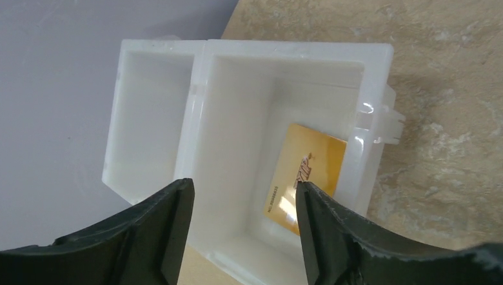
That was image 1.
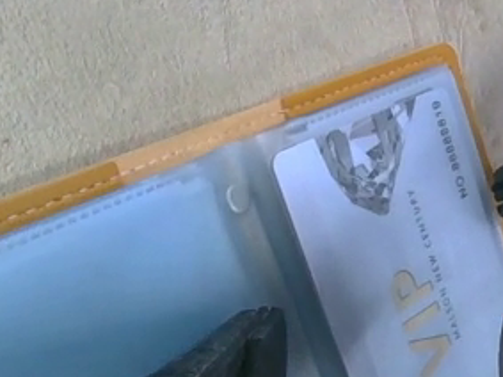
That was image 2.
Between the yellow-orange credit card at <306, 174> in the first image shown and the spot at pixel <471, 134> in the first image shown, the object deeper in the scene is the yellow-orange credit card at <306, 174> in the first image shown.
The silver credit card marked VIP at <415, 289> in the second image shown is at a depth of 17.3 centimetres.
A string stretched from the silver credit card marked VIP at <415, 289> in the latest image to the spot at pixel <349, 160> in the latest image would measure 3.4 centimetres.
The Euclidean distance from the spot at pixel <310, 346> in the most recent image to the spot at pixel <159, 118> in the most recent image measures 5.5 centimetres.
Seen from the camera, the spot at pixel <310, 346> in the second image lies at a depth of 16.2 centimetres.
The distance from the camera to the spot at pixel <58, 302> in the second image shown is 13.4 centimetres.
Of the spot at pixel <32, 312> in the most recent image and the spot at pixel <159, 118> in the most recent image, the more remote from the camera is the spot at pixel <159, 118> in the most recent image.
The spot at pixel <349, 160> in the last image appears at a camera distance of 16.6 centimetres.
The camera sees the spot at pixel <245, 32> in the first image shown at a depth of 27.4 centimetres.
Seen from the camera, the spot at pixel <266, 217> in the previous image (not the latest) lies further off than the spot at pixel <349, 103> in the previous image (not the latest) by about 4.4 centimetres.
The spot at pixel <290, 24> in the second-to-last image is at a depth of 24.1 centimetres.
